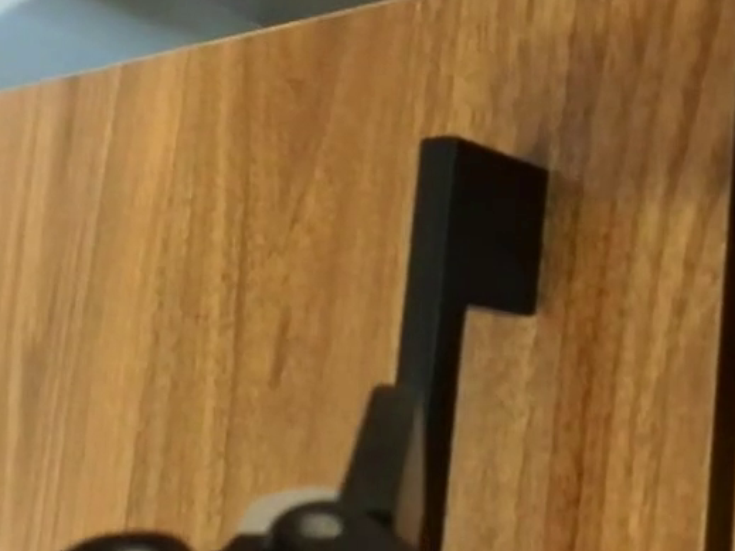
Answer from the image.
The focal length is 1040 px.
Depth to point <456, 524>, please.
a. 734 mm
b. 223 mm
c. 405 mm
b.
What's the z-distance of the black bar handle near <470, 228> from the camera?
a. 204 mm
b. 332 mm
a.
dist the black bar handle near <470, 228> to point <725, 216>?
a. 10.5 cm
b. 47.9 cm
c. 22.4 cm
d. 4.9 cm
d.
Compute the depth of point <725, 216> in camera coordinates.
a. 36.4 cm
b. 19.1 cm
b.
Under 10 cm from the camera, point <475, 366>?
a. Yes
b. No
b.
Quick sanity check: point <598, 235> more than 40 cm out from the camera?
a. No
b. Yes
a.
